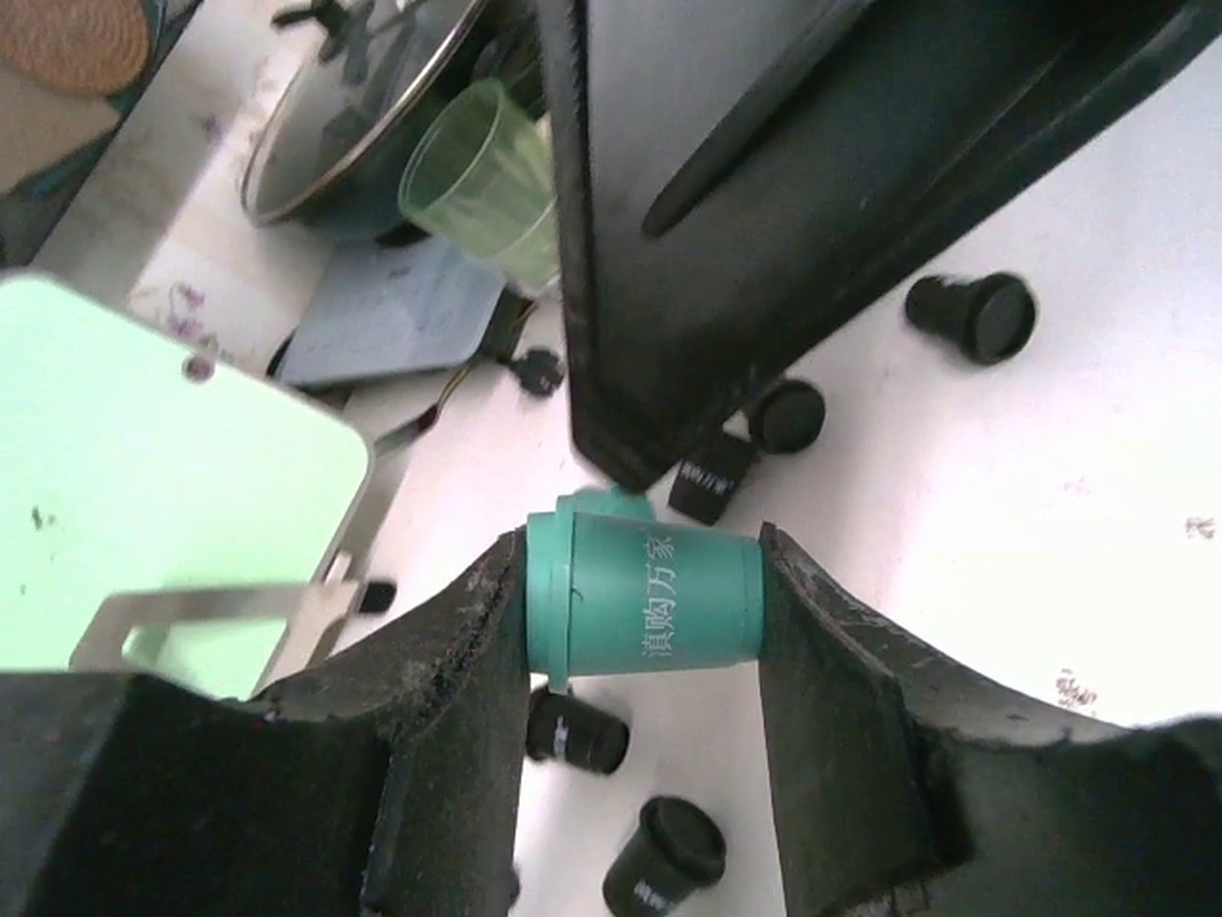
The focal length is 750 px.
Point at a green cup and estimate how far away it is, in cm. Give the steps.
Position in the image: (634, 593)
Edges: (645, 518), (645, 671)
Size in the image = 671 - 518 = 153 px
True size: about 2.8 cm
Distance = focal length * true size / size in the image = 750 * 2.8 / 153 = 13.7 cm
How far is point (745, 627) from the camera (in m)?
0.133
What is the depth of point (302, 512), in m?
0.451
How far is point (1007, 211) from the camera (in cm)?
32.8
